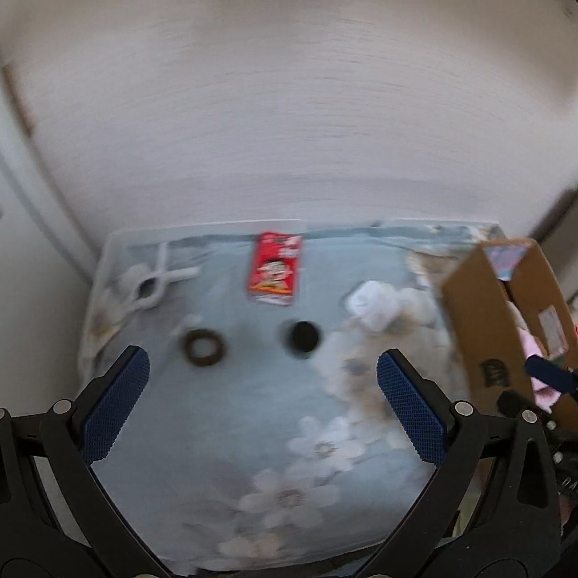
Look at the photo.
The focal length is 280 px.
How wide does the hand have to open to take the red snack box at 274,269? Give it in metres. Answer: Around 0.056 metres across.
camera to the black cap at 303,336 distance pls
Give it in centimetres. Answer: About 29.2 centimetres.
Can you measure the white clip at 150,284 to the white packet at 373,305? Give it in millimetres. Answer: It's about 278 millimetres.
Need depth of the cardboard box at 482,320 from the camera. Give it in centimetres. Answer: Around 24.9 centimetres.
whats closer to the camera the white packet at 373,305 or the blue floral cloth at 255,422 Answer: Closer: the blue floral cloth
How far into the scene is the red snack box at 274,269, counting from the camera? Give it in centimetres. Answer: Roughly 32.6 centimetres.
